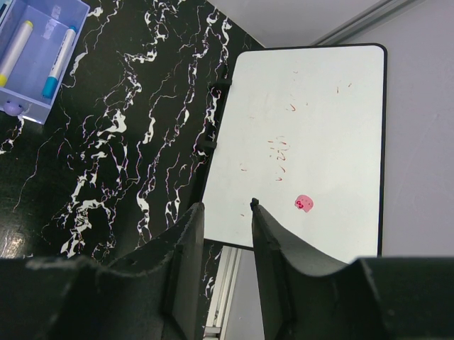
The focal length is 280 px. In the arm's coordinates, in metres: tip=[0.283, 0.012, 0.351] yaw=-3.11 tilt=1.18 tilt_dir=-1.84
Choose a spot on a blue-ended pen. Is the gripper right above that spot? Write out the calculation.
Blue-ended pen: pixel (68, 38)
Spot straight below the gripper: (99, 224)
Gap right in the image ≈ -0.073 m
Gap up in the image ≈ 0.277 m
Image right, in the arm's axes = (cos(yaw), sin(yaw)) = (cos(-3.11), sin(-3.11)) = (-1.000, -0.032)
Image up, in the arm's axes = (-sin(yaw), cos(yaw)) = (0.032, -1.000)
Move = gap right × image right + gap up × image up = -0.073 × (-1.000, -0.032) + 0.277 × (0.032, -1.000) = (0.082, -0.275) m
Goal = tip + move = (0.283, 0.012) + (0.082, -0.275) = (0.365, -0.263) m
Length of the move = √(0.082² + (-0.275)²) = 0.287 m
Lined up (within 0.02 m)? 0.287 ≥ 0.02, so no
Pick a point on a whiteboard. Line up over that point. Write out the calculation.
Whiteboard: pixel (300, 138)
Spot straight below the gripper: (99, 224)
Gap right in the image ≈ 0.291 m
Gap up in the image ≈ 0.152 m
Image right, in the arm's axes = (cos(yaw), sin(yaw)) = (cos(-3.11), sin(-3.11)) = (-1.000, -0.032)
Image up, in the arm's axes = (-sin(yaw), cos(yaw)) = (0.032, -1.000)
Move = gap right × image right + gap up × image up = 0.291 × (-1.000, -0.032) + 0.152 × (0.032, -1.000) = (-0.286, -0.161) m
Goal = tip + move = (0.283, 0.012) + (-0.286, -0.161) = (-0.003, -0.149) m
Length of the move = √((-0.286)² + (-0.161)²) = 0.328 m
Lined up already (within 0.02 m)? 0.328 ≥ 0.02, so no
